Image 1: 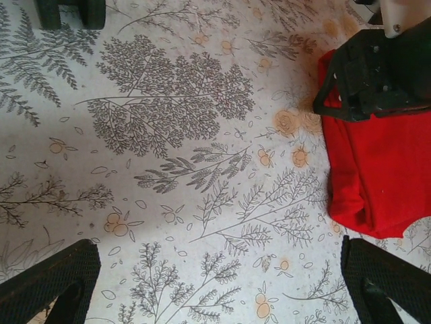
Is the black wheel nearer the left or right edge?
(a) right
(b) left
b

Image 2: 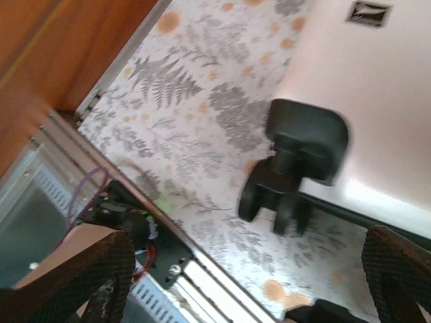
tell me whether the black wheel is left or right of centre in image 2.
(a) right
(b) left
a

